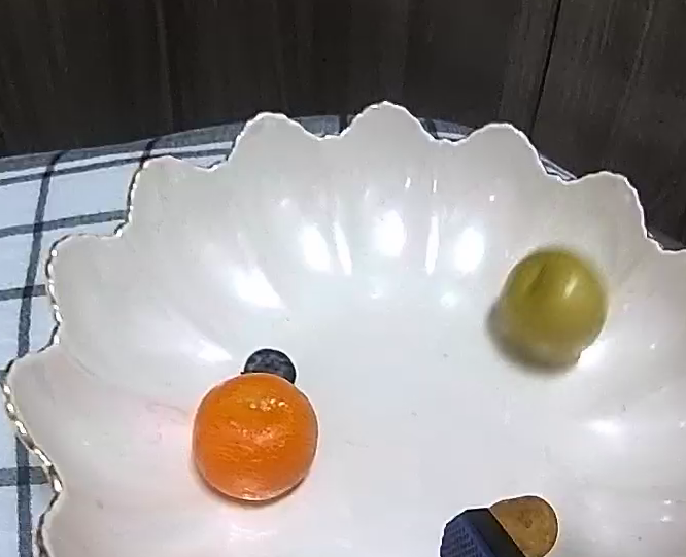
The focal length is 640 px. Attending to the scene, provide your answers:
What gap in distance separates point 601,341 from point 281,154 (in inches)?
6.88

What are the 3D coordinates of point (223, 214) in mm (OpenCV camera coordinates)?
(-54, -29, 283)

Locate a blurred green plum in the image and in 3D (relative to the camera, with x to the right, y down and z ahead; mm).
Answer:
[551,308], at (91, 11, 263)

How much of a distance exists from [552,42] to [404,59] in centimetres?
13.0

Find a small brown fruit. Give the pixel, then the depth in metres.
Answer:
[532, 522], 0.200 metres

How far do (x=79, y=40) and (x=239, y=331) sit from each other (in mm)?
401

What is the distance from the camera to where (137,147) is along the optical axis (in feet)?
1.278

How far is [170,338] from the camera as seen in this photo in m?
0.257

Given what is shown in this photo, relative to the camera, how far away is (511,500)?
8.26 inches

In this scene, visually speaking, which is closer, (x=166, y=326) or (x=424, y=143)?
(x=166, y=326)

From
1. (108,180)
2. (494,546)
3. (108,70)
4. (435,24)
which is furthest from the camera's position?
(108,70)

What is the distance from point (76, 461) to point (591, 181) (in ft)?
0.843

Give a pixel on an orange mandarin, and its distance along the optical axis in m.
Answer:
[255, 439], 0.204 m

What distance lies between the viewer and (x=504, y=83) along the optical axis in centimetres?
47.8

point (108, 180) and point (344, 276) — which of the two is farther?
point (108, 180)

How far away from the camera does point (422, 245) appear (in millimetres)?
314

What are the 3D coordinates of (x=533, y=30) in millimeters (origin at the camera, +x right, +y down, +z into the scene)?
(150, -185, 438)

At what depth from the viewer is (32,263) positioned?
0.305m

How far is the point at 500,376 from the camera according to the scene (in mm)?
276

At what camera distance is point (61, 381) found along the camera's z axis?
0.195 metres

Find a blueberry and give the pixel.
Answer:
(272, 363)
